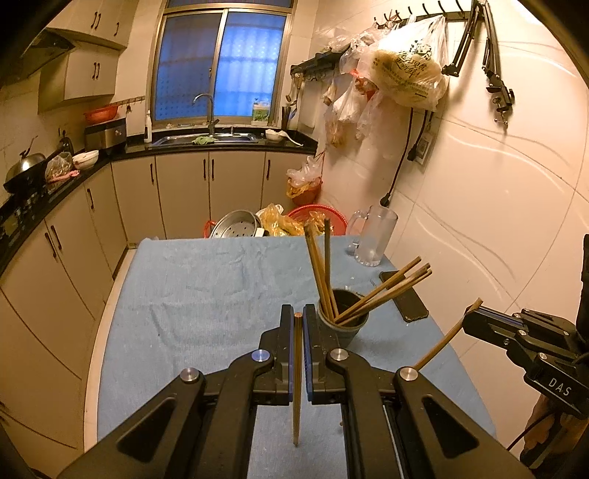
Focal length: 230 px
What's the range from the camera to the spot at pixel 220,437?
Looks like 4 cm.
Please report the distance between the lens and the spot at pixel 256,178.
145 cm or so.
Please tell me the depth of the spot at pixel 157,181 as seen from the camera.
I'd estimate 126 cm.
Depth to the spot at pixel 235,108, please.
I'd say 166 cm.
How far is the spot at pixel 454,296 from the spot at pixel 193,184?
Straight line: 151 cm.
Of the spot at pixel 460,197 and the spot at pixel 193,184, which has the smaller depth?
It's the spot at pixel 460,197.
